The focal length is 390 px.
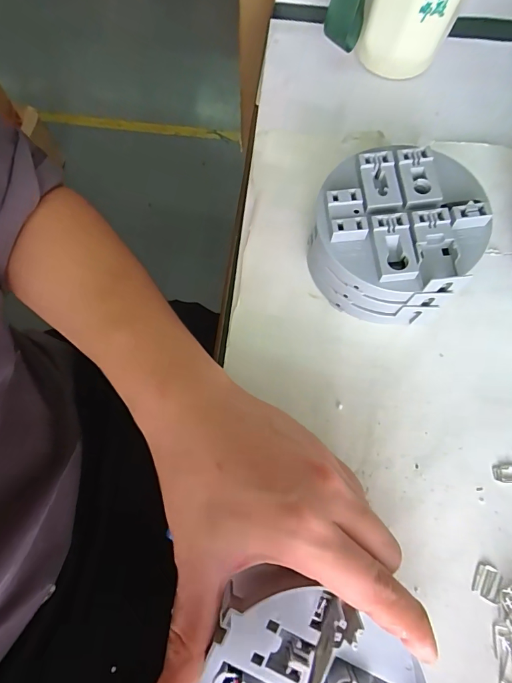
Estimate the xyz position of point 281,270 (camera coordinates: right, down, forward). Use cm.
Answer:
(1.8, -5.0, 27.7)

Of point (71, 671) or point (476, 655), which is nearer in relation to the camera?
point (476, 655)

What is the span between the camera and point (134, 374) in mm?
209

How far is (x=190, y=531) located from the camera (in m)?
0.180

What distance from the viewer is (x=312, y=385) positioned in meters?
0.251

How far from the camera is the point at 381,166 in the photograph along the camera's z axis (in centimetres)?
24.3

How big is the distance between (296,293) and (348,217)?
62 mm

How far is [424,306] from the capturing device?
0.241 meters

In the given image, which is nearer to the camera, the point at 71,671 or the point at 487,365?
the point at 487,365

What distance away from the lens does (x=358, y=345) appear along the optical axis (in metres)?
0.262

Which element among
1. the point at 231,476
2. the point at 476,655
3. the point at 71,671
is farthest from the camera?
the point at 71,671

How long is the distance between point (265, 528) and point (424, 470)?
4.73 inches

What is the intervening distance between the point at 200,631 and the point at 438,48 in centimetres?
42.3

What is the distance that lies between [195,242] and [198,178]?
0.214 meters

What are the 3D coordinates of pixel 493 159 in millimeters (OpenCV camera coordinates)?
(182, -140, 302)

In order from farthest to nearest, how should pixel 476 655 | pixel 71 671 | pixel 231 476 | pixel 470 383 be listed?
pixel 71 671
pixel 470 383
pixel 476 655
pixel 231 476

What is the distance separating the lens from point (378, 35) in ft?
1.015

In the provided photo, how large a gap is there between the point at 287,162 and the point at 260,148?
0.081 feet

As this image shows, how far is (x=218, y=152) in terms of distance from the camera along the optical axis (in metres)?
1.264

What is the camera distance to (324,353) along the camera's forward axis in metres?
0.261

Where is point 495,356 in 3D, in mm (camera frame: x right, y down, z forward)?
(159, 10, 262)

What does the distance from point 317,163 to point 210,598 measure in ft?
0.971

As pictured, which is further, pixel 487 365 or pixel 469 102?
pixel 469 102
